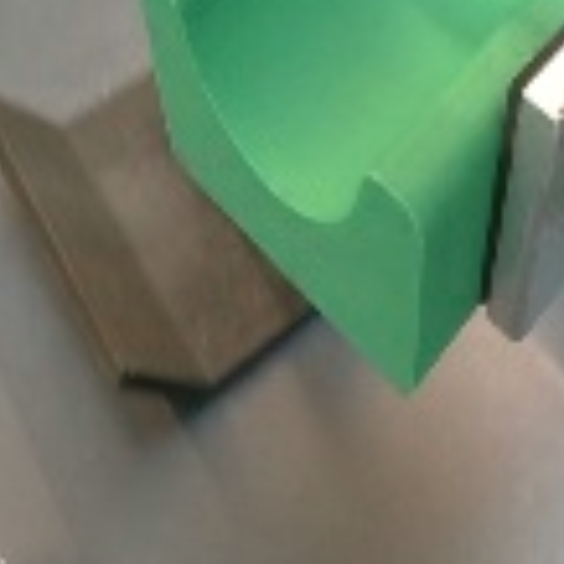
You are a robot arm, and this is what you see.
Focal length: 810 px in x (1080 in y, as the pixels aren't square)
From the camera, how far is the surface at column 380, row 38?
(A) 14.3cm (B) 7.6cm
(A)
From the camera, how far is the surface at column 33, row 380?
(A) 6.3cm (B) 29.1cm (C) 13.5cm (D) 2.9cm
(B)
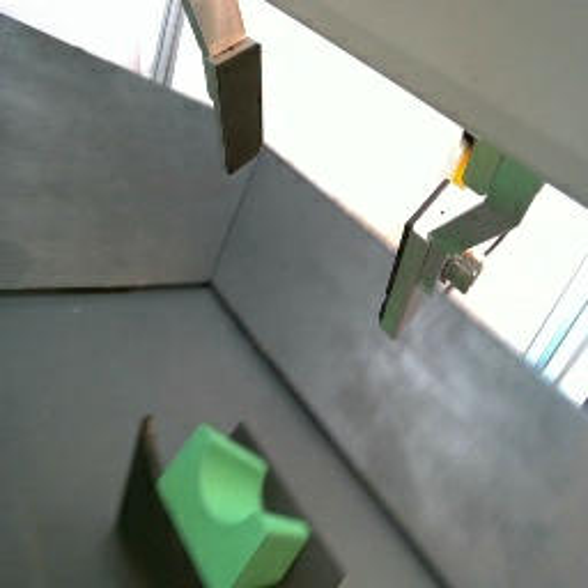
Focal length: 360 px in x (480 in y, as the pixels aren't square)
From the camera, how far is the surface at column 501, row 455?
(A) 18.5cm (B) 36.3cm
(B)
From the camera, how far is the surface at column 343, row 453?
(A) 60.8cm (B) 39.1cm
(B)
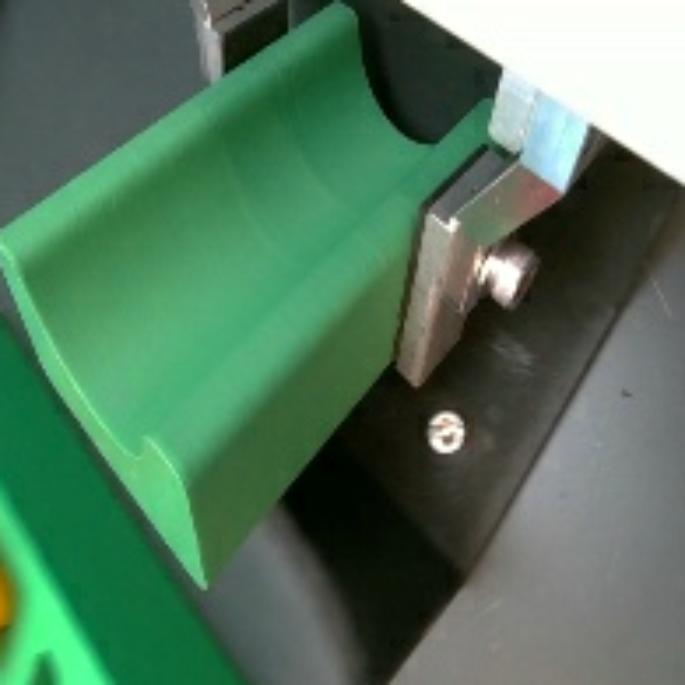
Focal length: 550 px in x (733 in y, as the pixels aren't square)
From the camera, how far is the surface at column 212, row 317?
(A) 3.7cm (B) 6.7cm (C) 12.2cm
(C)
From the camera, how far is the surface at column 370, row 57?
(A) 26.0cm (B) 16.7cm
(B)
